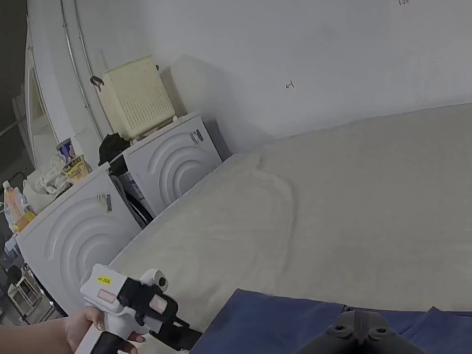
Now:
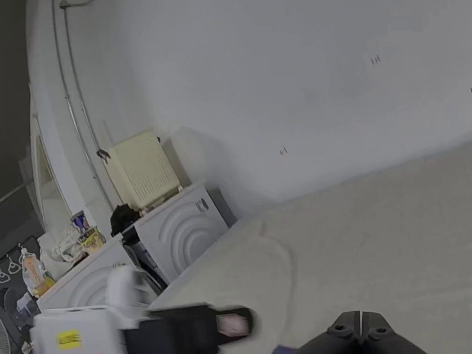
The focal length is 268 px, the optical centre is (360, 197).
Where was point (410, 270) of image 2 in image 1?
[434, 216]
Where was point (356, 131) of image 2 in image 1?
[371, 72]
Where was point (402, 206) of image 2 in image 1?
[420, 150]
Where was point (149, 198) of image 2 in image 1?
[142, 127]
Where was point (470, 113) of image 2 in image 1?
out of view
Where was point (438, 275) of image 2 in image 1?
[467, 224]
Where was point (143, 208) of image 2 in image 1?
[133, 137]
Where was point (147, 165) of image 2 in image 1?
[143, 93]
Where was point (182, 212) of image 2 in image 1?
[174, 143]
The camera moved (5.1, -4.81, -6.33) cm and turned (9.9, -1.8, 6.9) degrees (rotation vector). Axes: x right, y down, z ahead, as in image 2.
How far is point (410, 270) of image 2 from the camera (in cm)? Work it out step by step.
Same point in image 1: (434, 216)
Lens distortion: small
Without the rotation = (434, 216) rotated by (-9.9, 1.8, -6.9) degrees = (450, 254)
Parallax in x = 450 − 410 = 40 px
Pixels from centre = 450 − 360 = 90 px
Depth = (focal length × move right − pixels from centre × move ahead) ÷ parallax = (268 × 5.1 − 90 × (-6.33)) ÷ 40 = (1366.8 − (-569.7)) ÷ 40 = 1936.5 ÷ 40 = 48.4 cm
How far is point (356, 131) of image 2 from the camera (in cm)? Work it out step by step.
Same point in image 1: (371, 72)
Lens distortion: too large to triangulate
Estimated depth ≈ 124.2 cm
